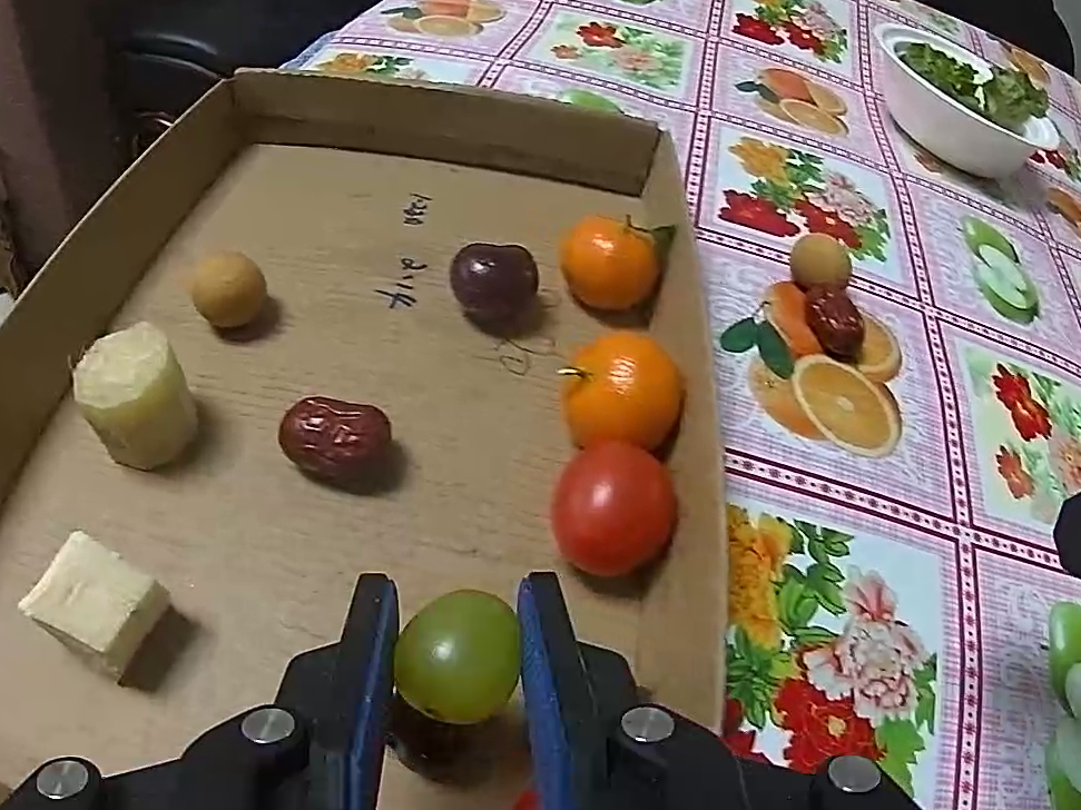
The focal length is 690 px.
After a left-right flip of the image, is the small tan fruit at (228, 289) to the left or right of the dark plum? right
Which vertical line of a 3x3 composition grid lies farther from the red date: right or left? right
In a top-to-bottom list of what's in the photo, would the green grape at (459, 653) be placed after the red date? yes
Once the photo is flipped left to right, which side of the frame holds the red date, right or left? right
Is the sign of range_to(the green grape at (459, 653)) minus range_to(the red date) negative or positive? negative
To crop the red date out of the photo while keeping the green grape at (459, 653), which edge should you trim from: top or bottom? top
